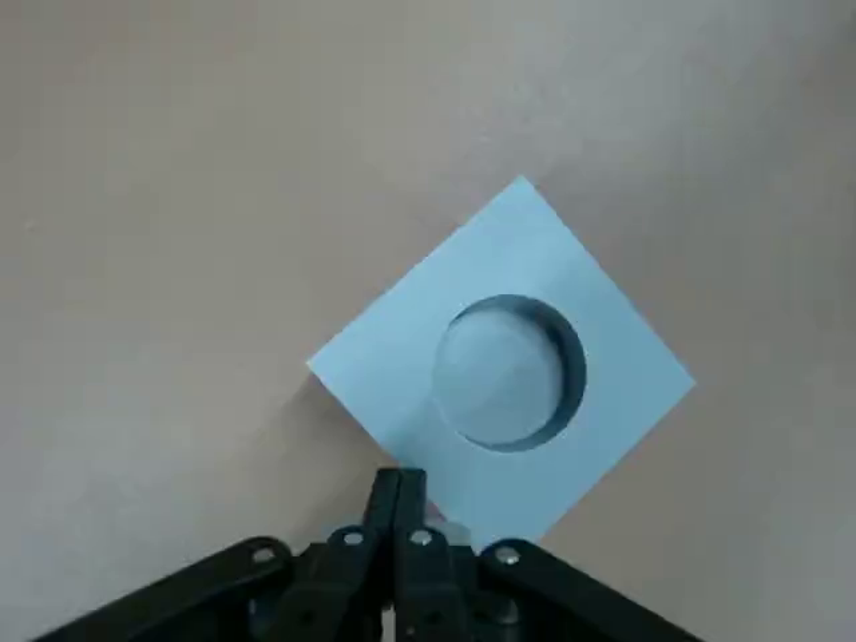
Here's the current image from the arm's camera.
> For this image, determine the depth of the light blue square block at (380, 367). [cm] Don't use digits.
Sixteen centimetres
